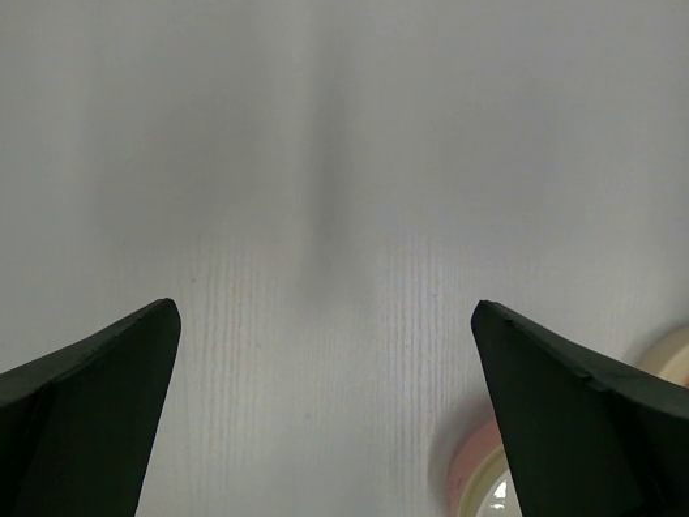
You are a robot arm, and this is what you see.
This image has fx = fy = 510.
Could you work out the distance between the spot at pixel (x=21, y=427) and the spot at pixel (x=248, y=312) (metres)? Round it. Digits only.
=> 0.24
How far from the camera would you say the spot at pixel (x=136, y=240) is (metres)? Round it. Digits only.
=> 0.31
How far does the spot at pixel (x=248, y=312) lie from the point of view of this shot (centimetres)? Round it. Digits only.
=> 31
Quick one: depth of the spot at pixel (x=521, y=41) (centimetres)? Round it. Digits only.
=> 30
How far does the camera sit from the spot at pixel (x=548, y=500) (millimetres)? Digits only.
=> 103
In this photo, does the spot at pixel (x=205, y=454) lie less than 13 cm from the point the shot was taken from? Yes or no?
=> no
